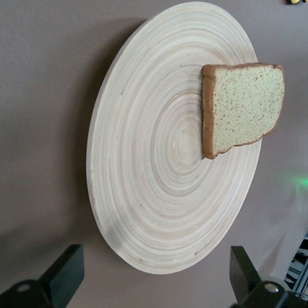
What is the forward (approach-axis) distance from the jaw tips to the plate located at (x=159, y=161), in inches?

Around 4.3in to go.

